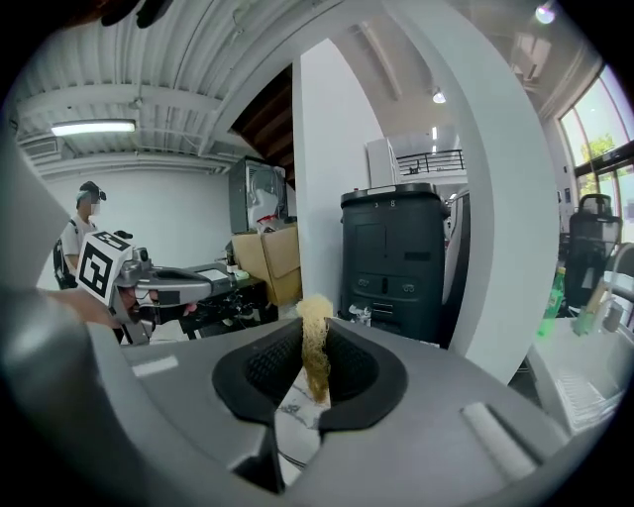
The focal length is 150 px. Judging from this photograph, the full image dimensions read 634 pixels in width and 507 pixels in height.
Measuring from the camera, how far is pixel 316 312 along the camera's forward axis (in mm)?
100

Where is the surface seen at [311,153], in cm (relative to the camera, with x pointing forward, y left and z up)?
(86.4, 3.1, 61.0)

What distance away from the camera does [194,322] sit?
0.566m

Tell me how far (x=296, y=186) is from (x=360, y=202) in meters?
0.413

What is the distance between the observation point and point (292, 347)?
0.288 ft

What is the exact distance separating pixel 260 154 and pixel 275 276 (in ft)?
7.369

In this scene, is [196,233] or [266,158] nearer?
[266,158]

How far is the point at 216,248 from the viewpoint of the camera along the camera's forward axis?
9.056 feet

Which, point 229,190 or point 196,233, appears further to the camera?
point 196,233

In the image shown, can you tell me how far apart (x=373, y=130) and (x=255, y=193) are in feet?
7.310

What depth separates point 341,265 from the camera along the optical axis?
3.833 ft

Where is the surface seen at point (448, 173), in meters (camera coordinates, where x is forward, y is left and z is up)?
(3.864, -4.572, 2.624)

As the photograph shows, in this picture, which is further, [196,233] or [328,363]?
[196,233]

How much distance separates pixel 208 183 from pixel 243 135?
141.2cm

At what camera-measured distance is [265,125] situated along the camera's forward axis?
5.540 ft

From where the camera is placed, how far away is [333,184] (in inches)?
41.59

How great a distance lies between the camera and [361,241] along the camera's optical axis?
76.9cm

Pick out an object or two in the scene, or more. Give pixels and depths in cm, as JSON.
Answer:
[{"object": "sponge", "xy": [315, 346], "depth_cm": 9.4}, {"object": "dark bin", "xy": [395, 257], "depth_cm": 66.8}]
